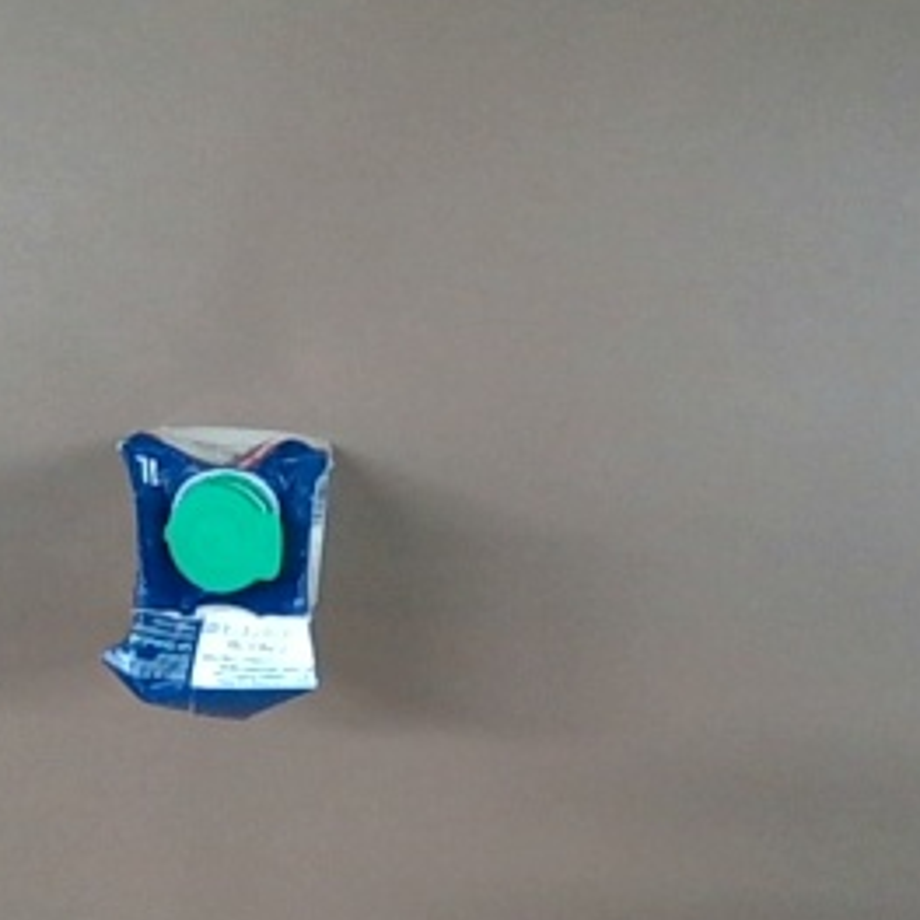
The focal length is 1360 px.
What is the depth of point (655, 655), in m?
0.583
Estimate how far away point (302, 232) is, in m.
0.560
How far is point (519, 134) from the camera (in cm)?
55.3
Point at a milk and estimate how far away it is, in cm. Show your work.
Position in the image: (215, 571)
Endpoints: (137, 566), (318, 578)
Apparent size = √((318 − 137)² + (578 − 566)²) = 181 px
Physical size ≈ 5.2 cm
Distance = focal length × physical size / apparent size = 1360 × 5.2 / 181 = 39.1 cm
